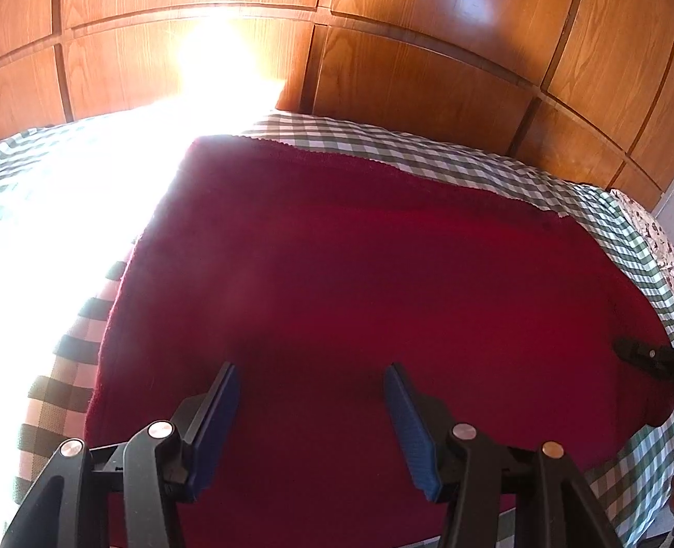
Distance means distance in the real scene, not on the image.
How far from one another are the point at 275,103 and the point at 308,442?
0.432 m

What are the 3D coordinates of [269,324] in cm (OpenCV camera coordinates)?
(-3.2, 2.4, 15.0)

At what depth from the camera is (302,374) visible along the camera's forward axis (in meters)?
0.140

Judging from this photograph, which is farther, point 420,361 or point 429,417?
point 420,361

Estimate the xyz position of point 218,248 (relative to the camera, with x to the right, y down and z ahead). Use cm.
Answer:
(-6.5, -1.5, 16.7)

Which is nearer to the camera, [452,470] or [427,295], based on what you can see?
[452,470]

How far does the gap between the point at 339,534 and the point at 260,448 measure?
0.051 m

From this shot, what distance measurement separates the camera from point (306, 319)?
156 millimetres

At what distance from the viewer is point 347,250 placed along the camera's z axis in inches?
7.18

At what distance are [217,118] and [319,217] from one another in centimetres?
27.0

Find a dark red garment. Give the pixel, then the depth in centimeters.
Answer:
[362,308], 16.7 centimeters

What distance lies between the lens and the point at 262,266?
0.167 metres

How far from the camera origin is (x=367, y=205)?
0.211 m

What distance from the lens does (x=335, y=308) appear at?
0.537 ft

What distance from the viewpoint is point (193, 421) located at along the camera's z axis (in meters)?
0.077

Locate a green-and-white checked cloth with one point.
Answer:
(67, 354)

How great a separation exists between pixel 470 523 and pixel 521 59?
1.877 ft

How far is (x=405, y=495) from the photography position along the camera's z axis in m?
0.107

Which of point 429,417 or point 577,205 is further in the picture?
point 577,205
